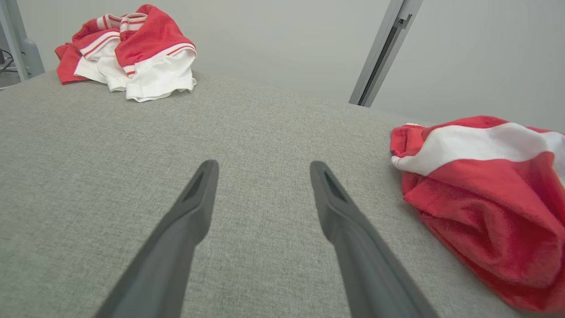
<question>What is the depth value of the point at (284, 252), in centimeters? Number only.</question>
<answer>17.6</answer>
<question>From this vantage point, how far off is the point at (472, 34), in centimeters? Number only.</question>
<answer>60.7</answer>
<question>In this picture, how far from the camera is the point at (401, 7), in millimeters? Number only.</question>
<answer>592</answer>
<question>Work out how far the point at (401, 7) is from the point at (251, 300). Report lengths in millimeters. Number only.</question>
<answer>709</answer>
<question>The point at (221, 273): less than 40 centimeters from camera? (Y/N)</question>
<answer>Y.</answer>
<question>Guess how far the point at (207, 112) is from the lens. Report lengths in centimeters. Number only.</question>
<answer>29.5</answer>
